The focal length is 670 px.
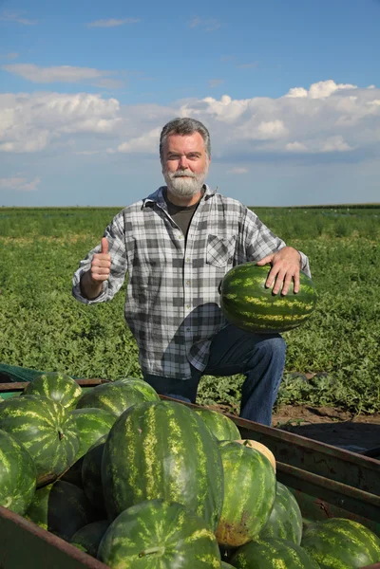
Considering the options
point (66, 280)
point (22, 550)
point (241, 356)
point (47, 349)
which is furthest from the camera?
point (66, 280)

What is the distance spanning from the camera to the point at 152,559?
1.72 m

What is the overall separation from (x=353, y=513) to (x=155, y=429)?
1.04 m

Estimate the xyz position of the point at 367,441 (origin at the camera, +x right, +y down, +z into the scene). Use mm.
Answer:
(1514, 1343, 5703)

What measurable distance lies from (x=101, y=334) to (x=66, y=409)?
6204mm

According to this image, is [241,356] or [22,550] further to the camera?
[241,356]

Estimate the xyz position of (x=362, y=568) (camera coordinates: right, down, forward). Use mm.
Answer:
(497, 820, 1925)

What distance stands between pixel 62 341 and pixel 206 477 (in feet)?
22.8

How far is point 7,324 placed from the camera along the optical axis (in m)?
9.90

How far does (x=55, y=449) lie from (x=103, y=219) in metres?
35.8

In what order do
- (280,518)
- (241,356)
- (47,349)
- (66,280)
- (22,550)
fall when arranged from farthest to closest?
(66,280) > (47,349) > (241,356) > (280,518) > (22,550)

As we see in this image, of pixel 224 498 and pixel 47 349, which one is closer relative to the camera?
pixel 224 498

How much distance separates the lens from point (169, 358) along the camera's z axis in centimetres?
483

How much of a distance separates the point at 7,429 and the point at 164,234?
2637mm

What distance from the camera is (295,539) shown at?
2396 mm

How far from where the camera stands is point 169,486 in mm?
1960

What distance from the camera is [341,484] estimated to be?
8.74 feet

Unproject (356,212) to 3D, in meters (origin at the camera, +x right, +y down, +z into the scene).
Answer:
(18.81, -8.09, 75.31)

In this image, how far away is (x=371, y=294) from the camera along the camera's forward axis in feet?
39.5

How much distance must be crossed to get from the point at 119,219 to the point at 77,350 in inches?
141

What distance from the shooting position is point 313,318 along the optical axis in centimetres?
998

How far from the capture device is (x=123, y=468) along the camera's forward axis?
6.62ft

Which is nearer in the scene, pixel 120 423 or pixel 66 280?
pixel 120 423
